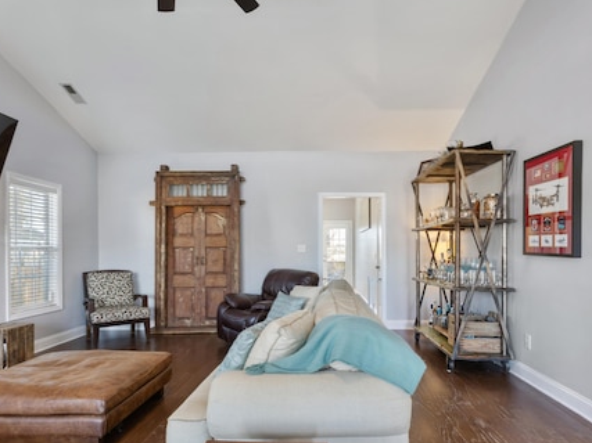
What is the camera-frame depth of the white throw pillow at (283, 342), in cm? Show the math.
Opposite edges: (244, 368), (310, 310)
Physical size parallel to the image plane ≈ 38.5 cm
Size in pixels = sqrt((310 - 244)^2 + (368 - 310)^2) = 88 px
Focal length ≈ 370 px
Distance = focal length * physical size / size in pixels = 370 * 38.5 / 88 = 161.9 cm
